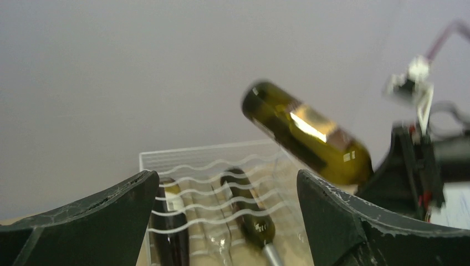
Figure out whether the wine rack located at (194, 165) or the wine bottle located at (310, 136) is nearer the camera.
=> The wine bottle.
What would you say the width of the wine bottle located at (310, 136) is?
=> 7.0 cm.
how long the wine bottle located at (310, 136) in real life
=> 21.5 cm.
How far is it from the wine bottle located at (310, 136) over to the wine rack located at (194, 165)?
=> 33.4 cm.
